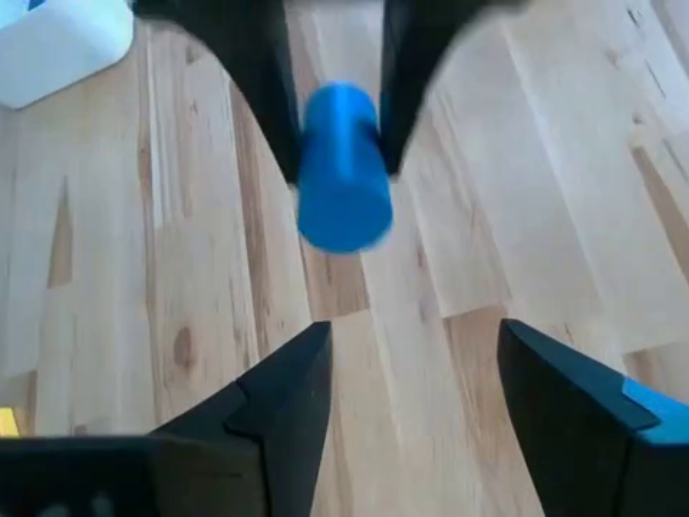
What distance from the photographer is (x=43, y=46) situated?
0.448m

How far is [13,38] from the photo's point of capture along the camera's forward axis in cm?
43.4

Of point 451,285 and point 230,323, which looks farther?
point 230,323

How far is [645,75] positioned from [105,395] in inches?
17.54

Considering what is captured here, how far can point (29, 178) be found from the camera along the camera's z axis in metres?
0.491

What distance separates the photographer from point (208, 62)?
43.0 cm

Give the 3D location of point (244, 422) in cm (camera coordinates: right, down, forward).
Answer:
(-1.3, 2.2, 6.2)

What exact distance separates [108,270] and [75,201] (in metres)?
0.091

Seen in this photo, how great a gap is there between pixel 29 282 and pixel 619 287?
0.488 metres

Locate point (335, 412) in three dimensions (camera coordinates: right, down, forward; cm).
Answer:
(-0.5, 9.9, 30.0)

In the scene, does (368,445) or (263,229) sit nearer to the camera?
(368,445)

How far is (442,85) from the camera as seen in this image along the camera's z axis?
327 mm

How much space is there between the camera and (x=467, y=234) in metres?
0.293

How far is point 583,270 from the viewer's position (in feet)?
0.853

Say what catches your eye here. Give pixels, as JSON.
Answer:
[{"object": "cylinder", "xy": [342, 164]}]

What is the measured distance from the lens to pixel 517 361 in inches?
3.58

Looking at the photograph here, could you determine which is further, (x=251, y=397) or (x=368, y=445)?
(x=368, y=445)

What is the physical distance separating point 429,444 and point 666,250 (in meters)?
0.173
